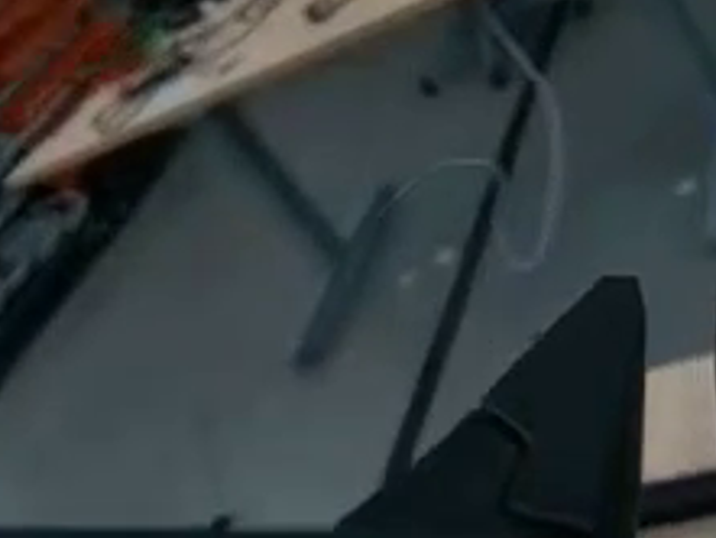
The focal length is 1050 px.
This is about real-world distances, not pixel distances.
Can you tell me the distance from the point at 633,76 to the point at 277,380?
1248 millimetres

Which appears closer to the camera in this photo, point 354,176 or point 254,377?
point 254,377

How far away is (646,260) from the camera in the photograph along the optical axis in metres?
2.182

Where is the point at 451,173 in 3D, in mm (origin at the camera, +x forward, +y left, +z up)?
(3066, -278, 277)

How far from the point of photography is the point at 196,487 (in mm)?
2618

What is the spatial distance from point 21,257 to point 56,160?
166.1cm

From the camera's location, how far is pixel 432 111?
3478 millimetres

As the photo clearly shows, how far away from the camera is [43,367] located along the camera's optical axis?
147.82 inches

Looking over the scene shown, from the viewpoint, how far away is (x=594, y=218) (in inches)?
95.86

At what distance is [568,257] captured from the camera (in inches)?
93.53

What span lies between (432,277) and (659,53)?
36.04 inches

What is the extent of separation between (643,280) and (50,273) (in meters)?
2.615

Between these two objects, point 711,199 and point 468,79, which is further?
point 468,79

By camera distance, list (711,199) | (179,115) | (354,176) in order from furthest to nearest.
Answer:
(354,176) → (179,115) → (711,199)

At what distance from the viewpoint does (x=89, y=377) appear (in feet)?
11.385

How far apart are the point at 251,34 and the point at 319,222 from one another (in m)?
0.673

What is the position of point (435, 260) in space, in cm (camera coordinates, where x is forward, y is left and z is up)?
(273.0, -20.6, 2.2)

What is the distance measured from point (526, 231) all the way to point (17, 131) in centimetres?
240.3

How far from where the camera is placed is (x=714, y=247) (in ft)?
6.772

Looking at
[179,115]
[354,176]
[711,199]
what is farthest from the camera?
[354,176]

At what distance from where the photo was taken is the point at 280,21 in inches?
93.46

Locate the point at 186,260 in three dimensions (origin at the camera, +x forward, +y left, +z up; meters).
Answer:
(3.723, 0.544, 0.037)

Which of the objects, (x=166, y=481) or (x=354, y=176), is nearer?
(x=166, y=481)
